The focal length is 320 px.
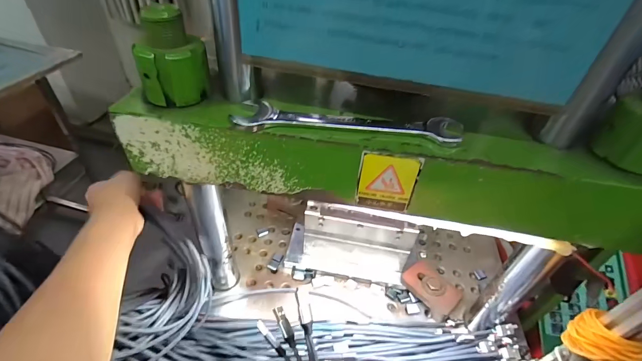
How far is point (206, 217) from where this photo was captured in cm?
36.8

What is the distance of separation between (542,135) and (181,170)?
298 millimetres

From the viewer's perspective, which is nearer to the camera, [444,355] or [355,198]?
[355,198]

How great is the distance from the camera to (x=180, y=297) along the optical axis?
38.9cm

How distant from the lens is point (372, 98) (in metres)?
0.30

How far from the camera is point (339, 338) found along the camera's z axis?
39.6 cm

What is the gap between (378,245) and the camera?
0.45 m

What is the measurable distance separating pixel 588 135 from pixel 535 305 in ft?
0.96

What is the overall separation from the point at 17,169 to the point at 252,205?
1.09 meters

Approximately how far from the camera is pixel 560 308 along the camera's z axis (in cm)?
50.0

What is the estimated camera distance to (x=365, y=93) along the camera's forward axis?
0.979 ft

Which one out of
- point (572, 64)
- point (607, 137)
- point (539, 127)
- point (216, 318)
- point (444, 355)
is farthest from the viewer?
point (216, 318)

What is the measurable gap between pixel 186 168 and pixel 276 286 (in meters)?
0.26

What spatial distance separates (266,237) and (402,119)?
1.062ft

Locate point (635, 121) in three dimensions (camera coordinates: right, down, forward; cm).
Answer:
(21.0, -4.0, 21.7)

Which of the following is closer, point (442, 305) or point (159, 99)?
point (159, 99)

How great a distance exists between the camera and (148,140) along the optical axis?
0.26 m

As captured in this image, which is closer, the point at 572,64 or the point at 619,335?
the point at 572,64

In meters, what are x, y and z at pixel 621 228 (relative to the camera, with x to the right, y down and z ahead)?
(0.246, 0.039, 0.265)

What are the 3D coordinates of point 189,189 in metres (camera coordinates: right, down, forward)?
(-0.137, 0.009, 0.337)

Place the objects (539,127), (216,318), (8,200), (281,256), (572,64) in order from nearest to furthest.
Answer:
1. (572,64)
2. (539,127)
3. (216,318)
4. (281,256)
5. (8,200)

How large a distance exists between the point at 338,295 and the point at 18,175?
1.27 meters

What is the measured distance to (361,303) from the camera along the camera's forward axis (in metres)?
0.46
